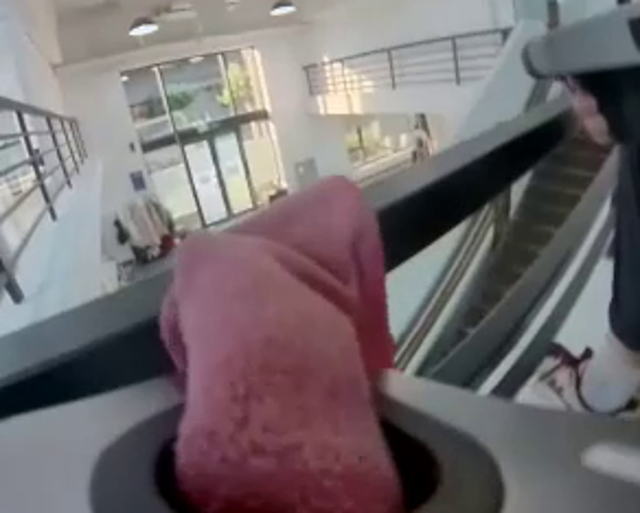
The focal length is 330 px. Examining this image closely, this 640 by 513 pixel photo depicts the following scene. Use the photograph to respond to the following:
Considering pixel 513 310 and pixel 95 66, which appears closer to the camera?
pixel 513 310

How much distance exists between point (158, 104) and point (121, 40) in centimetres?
151.6

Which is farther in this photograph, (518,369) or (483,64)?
(483,64)

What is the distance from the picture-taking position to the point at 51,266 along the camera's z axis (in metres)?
1.278

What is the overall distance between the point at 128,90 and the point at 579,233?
735.8 centimetres

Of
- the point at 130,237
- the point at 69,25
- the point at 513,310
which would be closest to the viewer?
the point at 513,310

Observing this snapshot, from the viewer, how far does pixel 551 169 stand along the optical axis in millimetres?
3428

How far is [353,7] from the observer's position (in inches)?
216.55

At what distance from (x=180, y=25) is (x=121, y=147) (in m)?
2.823

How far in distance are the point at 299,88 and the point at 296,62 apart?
0.619 m

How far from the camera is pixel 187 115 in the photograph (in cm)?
619.7

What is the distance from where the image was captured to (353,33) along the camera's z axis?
225.66 inches

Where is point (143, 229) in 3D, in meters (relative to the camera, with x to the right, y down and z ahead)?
(-3.747, -0.500, 6.418)

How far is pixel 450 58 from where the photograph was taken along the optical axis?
15.763ft

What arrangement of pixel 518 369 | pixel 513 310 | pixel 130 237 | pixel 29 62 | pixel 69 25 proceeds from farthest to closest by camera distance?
1. pixel 130 237
2. pixel 69 25
3. pixel 29 62
4. pixel 518 369
5. pixel 513 310

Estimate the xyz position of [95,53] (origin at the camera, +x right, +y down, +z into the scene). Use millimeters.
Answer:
(-4270, -3779, 4648)

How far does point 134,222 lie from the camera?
6.286 metres

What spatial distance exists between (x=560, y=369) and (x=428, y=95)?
5.867 metres

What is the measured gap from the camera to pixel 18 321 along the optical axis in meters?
0.896

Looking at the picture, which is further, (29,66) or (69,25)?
(69,25)

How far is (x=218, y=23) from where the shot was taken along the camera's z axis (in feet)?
17.625

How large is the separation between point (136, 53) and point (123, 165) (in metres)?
2.334

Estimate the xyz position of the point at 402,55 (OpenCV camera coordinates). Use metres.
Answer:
(1.609, -3.614, 5.333)
